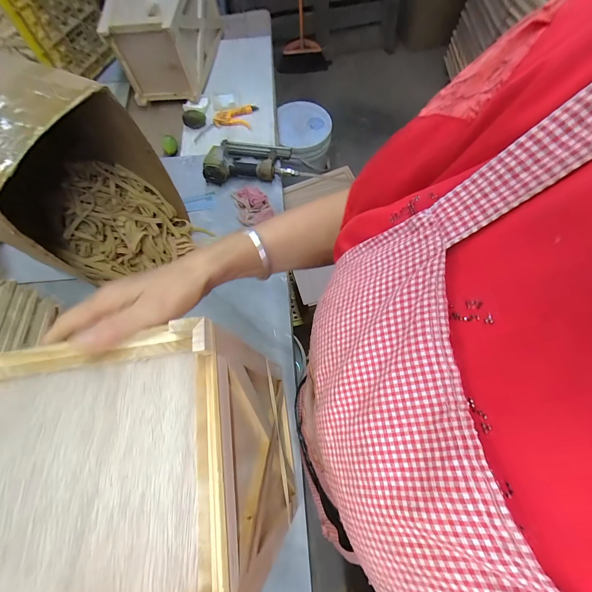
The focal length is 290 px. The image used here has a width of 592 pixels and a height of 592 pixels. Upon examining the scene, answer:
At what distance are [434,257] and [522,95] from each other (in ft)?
0.340

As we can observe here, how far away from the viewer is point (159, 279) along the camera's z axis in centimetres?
25.7

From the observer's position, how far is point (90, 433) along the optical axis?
9.00 inches

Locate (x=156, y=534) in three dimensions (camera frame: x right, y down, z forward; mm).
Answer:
(-97, 166, 204)

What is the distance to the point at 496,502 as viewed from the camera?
0.120 meters

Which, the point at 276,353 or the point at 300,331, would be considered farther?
the point at 300,331

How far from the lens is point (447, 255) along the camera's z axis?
17.2 cm

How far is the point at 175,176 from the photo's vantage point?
2.760 ft

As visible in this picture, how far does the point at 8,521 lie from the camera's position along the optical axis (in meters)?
0.208

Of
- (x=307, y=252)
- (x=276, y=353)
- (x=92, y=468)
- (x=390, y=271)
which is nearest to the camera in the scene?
(x=390, y=271)

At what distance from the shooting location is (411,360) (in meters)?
0.167

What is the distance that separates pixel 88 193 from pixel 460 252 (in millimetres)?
727

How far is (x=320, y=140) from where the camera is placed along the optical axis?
1.332 metres

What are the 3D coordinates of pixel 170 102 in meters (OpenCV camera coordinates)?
(-0.410, -0.630, 0.956)

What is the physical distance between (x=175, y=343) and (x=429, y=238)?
0.684 ft

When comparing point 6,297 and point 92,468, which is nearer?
point 92,468

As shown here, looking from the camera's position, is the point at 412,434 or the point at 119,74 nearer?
the point at 412,434

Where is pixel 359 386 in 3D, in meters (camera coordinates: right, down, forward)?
(0.041, 0.058, 0.189)

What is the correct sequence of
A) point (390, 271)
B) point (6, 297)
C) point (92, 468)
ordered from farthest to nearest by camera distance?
point (6, 297)
point (92, 468)
point (390, 271)

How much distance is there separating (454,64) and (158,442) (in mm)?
2407

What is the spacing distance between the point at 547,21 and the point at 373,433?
260mm

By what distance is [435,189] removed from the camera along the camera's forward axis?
198 mm

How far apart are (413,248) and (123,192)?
2.178 ft
